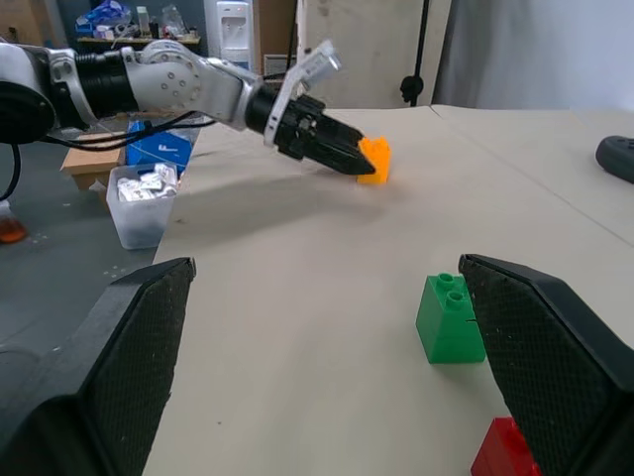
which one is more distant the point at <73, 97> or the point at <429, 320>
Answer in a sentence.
Of the two, the point at <73, 97> and the point at <429, 320>, the farther is the point at <73, 97>.
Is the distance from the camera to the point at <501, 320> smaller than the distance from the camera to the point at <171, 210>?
yep
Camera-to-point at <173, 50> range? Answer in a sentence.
The estimated depth of the point at <173, 50> from the camera is 347 millimetres.
